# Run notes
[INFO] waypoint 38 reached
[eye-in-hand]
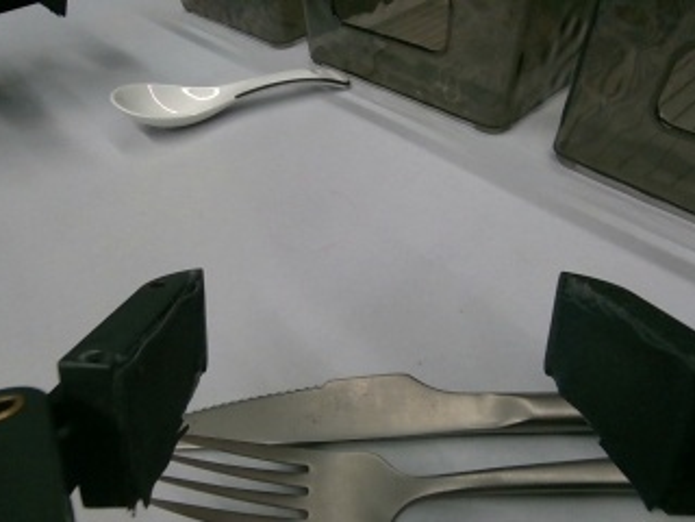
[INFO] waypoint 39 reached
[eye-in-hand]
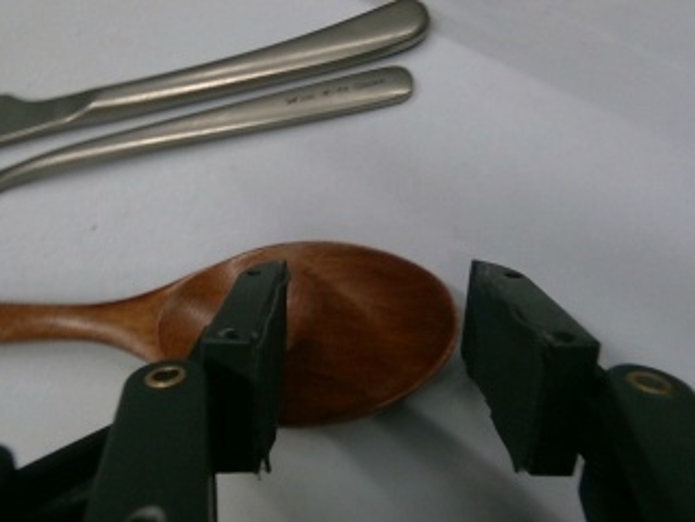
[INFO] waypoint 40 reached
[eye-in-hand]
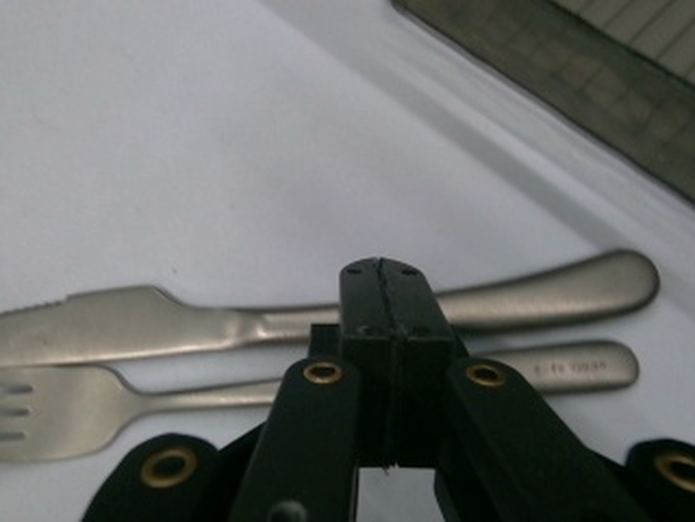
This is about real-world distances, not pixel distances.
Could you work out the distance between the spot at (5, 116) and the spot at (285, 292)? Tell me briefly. approx 12.1 centimetres
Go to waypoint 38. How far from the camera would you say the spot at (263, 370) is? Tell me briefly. I'd say 15.4 centimetres.
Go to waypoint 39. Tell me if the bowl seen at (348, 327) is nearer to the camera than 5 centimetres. No
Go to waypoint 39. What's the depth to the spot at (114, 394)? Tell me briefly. About 10.2 centimetres from the camera.
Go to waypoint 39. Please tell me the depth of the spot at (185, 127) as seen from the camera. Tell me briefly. It's about 13.7 centimetres away.
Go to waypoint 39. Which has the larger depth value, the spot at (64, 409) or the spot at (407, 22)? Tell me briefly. I think the spot at (407, 22).
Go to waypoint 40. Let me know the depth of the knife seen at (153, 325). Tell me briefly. It's roughly 12.8 centimetres from the lens.
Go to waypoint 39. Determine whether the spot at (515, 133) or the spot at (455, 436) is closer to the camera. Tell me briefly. the spot at (455, 436)
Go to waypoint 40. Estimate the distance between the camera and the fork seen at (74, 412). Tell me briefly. Depth: 12.0 centimetres.
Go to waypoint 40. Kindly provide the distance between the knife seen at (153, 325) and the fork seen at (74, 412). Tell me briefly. Around 2.9 centimetres, point to point.
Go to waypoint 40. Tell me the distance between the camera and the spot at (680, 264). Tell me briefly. Somewhere near 13.3 centimetres.
